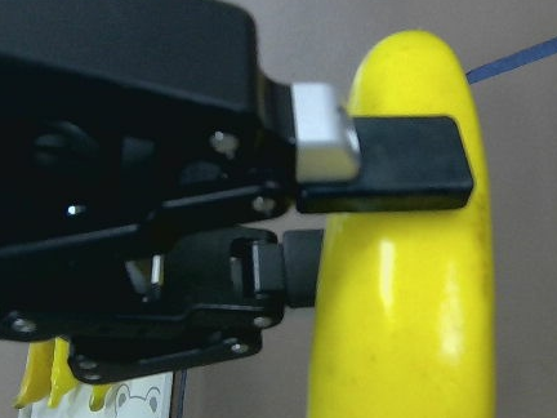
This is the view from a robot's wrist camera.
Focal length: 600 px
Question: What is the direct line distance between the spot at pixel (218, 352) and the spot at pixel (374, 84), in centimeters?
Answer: 9.4 centimeters.

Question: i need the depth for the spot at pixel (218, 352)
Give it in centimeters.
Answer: 18.6 centimeters.

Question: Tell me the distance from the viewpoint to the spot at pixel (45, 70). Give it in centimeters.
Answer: 8.5 centimeters.

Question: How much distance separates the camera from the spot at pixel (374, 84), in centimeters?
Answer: 16.1 centimeters.

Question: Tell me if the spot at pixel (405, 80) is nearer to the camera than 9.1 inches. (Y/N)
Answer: Y.

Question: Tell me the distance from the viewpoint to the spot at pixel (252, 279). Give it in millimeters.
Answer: 176 millimeters.

